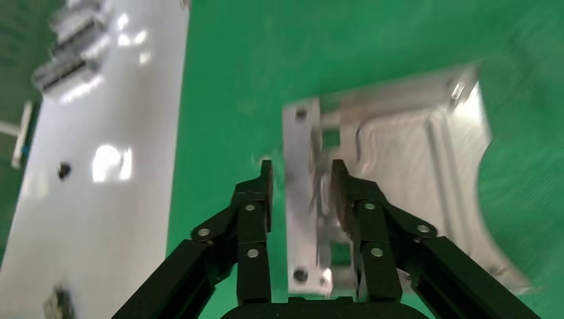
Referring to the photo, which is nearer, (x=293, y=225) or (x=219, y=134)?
(x=293, y=225)

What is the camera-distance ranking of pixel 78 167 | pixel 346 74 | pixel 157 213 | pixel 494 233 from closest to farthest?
pixel 494 233 → pixel 346 74 → pixel 157 213 → pixel 78 167

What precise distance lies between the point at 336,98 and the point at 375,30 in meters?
0.057

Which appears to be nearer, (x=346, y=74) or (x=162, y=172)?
(x=346, y=74)

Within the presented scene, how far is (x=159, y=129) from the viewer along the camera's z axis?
430mm

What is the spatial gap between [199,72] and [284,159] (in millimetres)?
132

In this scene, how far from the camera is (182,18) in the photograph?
48.0 cm

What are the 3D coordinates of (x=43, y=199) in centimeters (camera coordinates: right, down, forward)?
(-42.2, 6.5, 50.5)

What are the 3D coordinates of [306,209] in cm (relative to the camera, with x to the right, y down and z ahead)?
(1.4, 2.7, 17.1)

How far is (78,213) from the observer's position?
1.495ft

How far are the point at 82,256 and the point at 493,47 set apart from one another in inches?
21.20

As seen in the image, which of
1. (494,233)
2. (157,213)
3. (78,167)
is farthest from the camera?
(78,167)

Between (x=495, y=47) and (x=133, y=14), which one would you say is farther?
(x=133, y=14)

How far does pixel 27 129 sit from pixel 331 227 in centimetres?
275.4

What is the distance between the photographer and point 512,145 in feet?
0.500

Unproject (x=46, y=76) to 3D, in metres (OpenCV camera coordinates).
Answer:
(-0.470, -0.174, 0.572)

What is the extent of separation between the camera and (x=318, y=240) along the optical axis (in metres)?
0.164

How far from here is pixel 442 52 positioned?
18.0 cm

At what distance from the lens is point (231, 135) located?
0.225 metres

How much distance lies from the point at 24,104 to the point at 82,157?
91.24 inches

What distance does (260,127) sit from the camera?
0.217 meters

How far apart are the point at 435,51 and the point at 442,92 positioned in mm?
30

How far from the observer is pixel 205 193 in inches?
8.63
